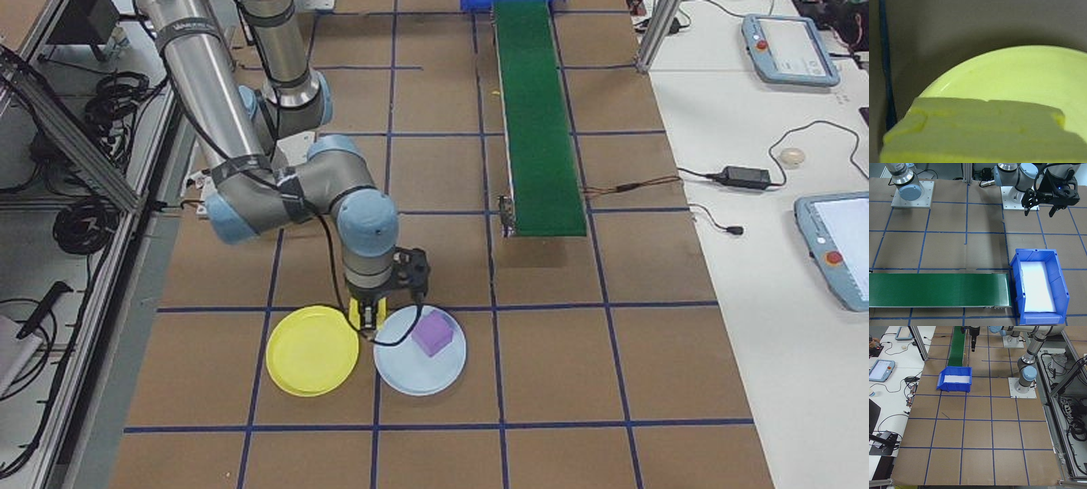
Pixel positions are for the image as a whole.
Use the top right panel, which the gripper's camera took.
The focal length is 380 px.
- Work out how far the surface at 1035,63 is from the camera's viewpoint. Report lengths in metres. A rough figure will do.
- About 0.26 m.
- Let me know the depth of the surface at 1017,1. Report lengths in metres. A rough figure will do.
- The camera is 0.25 m from the surface at 1017,1.
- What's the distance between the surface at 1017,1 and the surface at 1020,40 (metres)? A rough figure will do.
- Close to 0.03 m.
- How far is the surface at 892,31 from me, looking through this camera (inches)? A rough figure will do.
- Maybe 10 in.
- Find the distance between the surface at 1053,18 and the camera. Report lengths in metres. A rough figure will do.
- Estimated at 0.25 m.
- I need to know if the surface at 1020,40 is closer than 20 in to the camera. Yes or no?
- yes
